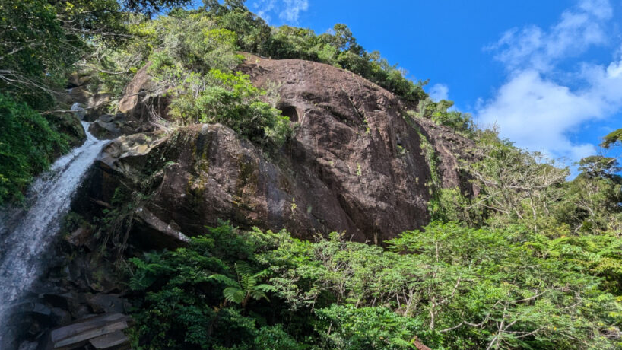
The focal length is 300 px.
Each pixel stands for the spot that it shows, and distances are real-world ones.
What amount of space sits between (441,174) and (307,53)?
11.4m

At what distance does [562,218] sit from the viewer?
56.8 feet

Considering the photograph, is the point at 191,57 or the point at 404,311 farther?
the point at 191,57

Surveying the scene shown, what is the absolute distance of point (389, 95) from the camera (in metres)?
17.6

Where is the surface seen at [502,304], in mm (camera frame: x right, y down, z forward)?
(3897, 2627, 6323)

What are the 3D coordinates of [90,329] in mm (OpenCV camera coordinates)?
(-4787, 3323, 6706)

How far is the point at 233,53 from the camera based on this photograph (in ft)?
47.6

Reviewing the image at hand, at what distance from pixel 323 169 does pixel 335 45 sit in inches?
647

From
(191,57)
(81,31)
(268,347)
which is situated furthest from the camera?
(191,57)

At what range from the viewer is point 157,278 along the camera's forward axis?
7797 mm

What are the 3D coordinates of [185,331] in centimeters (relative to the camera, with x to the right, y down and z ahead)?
(-292, 364, 725)

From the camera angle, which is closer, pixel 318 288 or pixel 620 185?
pixel 318 288

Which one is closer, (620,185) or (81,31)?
(81,31)

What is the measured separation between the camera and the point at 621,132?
911 inches

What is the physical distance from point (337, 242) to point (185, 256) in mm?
4200

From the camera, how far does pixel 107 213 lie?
31.1 ft

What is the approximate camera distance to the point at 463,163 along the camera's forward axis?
64.3ft

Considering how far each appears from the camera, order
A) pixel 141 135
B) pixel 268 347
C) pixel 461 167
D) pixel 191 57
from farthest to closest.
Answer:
pixel 461 167, pixel 191 57, pixel 141 135, pixel 268 347

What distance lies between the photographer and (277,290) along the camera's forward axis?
23.7 feet

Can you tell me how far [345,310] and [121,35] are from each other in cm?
1037

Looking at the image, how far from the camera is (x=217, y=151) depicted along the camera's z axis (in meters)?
9.78

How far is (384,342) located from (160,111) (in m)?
11.6

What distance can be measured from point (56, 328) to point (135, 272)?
1902 mm
